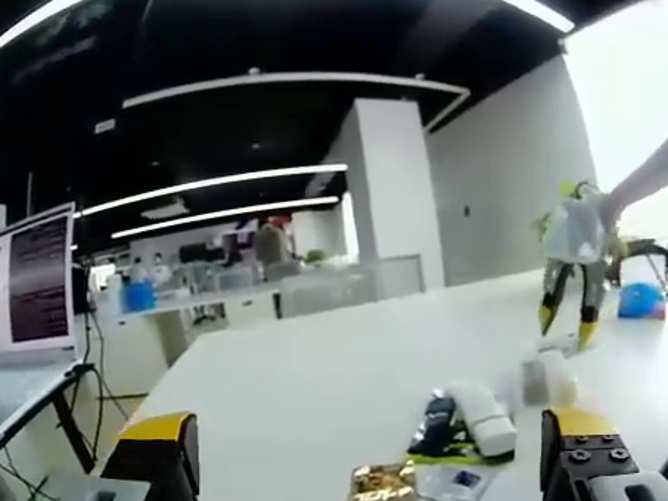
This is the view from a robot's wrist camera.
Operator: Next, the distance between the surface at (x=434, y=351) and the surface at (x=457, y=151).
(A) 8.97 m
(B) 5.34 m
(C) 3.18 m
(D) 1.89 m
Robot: (C)
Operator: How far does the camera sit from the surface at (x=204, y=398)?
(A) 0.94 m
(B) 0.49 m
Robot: (B)
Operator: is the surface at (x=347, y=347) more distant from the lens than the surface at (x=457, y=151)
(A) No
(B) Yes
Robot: (A)
